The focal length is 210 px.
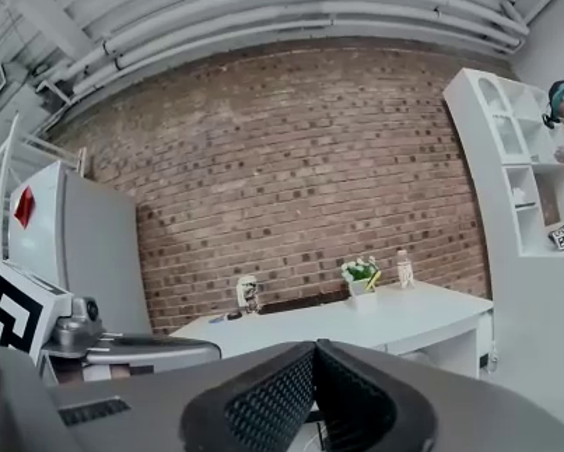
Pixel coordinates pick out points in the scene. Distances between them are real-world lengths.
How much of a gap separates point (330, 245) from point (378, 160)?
1.889ft

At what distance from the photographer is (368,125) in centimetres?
115.5

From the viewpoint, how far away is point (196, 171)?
1.240 m

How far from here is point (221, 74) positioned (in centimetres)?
131.3

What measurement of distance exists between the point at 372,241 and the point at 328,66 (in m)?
1.200

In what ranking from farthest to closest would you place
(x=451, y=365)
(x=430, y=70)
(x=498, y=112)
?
(x=430, y=70) → (x=498, y=112) → (x=451, y=365)

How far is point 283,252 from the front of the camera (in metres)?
1.128

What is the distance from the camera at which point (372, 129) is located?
1.149 meters

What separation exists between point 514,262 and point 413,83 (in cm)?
133.1

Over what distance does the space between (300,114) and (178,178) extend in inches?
32.49

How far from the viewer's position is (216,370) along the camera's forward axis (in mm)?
71

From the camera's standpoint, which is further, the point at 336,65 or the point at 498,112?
the point at 336,65

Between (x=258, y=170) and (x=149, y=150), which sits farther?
(x=149, y=150)

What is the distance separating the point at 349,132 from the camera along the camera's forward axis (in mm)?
1163

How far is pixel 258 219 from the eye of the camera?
1164 millimetres

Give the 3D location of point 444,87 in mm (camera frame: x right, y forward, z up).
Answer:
(1139, 1131, 1056)

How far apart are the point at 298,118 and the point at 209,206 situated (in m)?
0.735

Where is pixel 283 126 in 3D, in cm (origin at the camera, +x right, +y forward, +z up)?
(-0.3, 121.1, 59.0)

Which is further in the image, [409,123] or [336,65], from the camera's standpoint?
[336,65]

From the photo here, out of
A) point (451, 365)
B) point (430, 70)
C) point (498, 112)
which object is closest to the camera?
point (451, 365)

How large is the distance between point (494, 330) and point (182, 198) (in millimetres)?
2128

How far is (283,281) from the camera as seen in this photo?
1111 mm

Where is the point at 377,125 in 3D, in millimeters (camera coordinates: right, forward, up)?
(562, 1150, 629)
